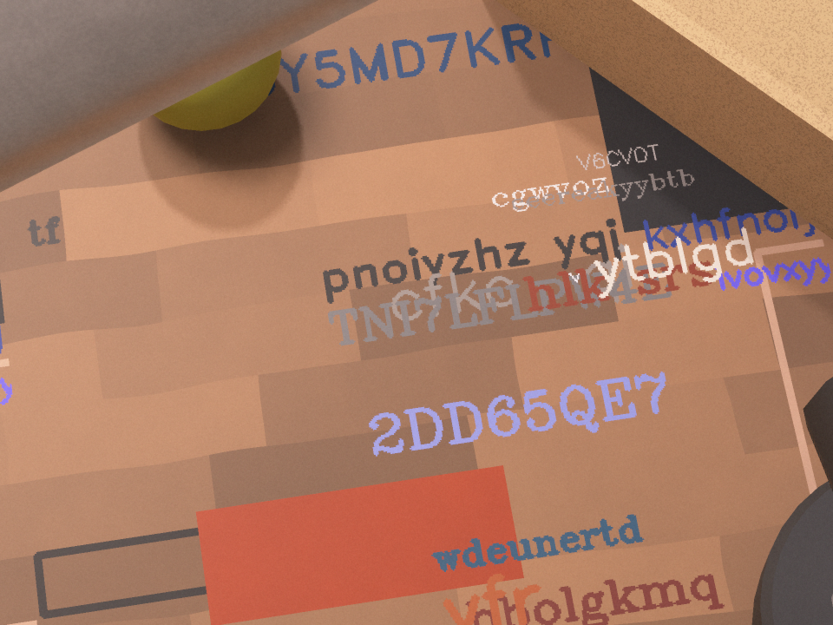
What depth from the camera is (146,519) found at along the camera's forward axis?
1060 mm

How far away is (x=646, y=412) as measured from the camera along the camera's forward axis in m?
1.08

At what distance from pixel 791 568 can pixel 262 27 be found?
665mm

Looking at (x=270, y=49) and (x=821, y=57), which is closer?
(x=270, y=49)

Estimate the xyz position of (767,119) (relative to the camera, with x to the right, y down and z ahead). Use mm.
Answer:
(144, -79, 1070)

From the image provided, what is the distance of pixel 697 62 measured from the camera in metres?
1.07

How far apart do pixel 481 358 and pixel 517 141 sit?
0.10m

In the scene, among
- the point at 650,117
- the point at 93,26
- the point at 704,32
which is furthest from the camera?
the point at 650,117

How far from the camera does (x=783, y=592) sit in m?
1.01

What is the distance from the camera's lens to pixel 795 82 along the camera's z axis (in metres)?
1.14

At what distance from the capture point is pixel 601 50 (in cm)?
112.5

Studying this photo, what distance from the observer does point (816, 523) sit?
3.357 feet

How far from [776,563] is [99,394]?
0.29 metres

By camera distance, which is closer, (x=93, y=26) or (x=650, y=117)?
(x=93, y=26)

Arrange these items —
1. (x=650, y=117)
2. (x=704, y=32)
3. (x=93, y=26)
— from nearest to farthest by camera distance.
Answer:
1. (x=93, y=26)
2. (x=704, y=32)
3. (x=650, y=117)

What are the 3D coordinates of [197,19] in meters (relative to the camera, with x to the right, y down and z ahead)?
(-0.032, -0.043, 0.383)

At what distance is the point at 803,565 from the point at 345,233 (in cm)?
24.4

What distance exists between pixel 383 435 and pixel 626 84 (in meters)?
0.19

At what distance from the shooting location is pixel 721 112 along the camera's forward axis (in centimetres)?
109.3

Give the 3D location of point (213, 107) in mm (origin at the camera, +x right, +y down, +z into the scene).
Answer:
(-85, -86, 1090)

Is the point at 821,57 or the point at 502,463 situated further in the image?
the point at 821,57

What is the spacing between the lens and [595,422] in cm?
107.7

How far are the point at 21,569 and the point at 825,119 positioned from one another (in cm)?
37.2
